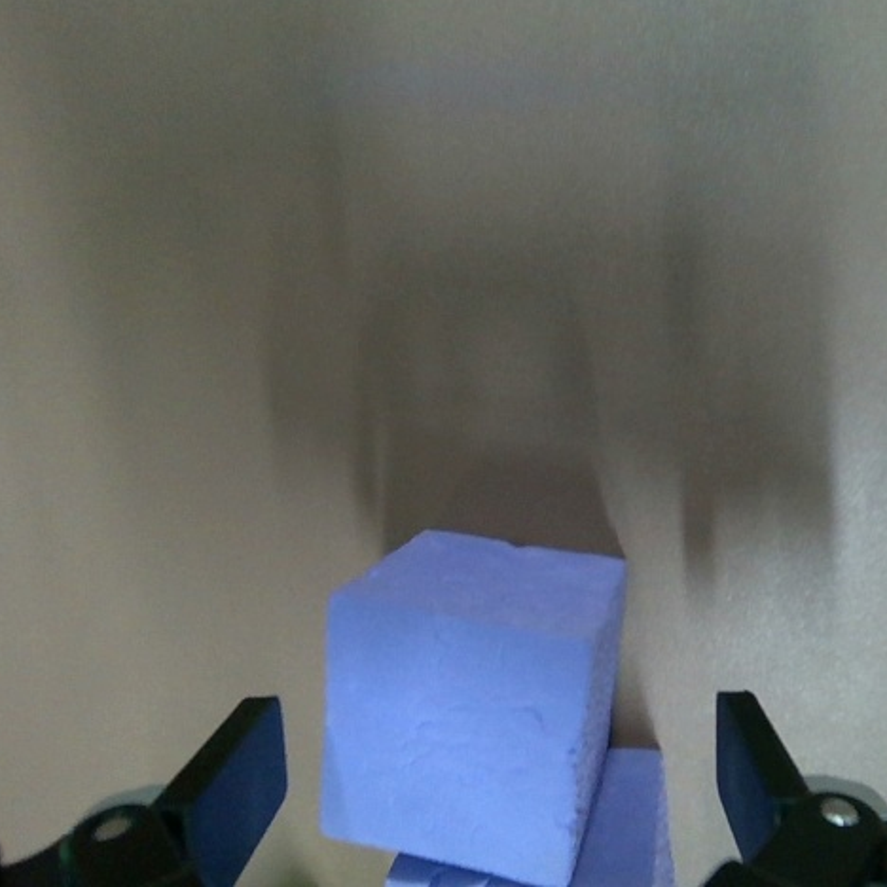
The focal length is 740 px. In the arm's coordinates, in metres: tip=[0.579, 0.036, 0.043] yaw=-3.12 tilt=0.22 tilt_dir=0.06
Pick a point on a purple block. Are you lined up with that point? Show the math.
Purple block: at (474, 726)
Where the gripper would land: (502, 702)
Error right in the image: about -0.001 m
Error up in the image: about 0.002 m
Image right, in the arm's axes = (cos(yaw), sin(yaw)) = (cos(-3.12), sin(-3.12)) = (-1.000, -0.022)
Image up, in the arm's axes = (-sin(yaw), cos(yaw)) = (0.022, -1.000)
Move = error right * image right + error up * image up = -0.001 * (-1.000, -0.022) + 0.002 * (0.022, -1.000) = (0.001, -0.002) m
New position = tip + move = (0.579, 0.036) + (0.001, -0.002) = (0.580, 0.034) m
Length of the move = sqrt(0.001^2 + (-0.002)^2) = 0.002 m
Lined up (within 0.02 m)? 0.002 < 0.02, so yes
